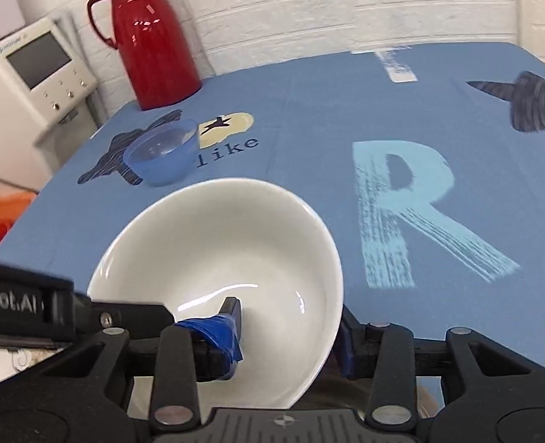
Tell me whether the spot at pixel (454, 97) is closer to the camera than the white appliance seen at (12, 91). yes
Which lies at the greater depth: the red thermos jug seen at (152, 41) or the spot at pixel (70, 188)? red thermos jug seen at (152, 41)
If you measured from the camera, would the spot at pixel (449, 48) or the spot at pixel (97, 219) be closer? spot at pixel (97, 219)
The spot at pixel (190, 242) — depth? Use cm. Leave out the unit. 15.5
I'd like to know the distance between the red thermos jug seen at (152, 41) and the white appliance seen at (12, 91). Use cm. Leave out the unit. 29.7
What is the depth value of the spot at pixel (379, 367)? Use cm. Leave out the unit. 7.5
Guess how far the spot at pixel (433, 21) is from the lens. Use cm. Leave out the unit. 61.0
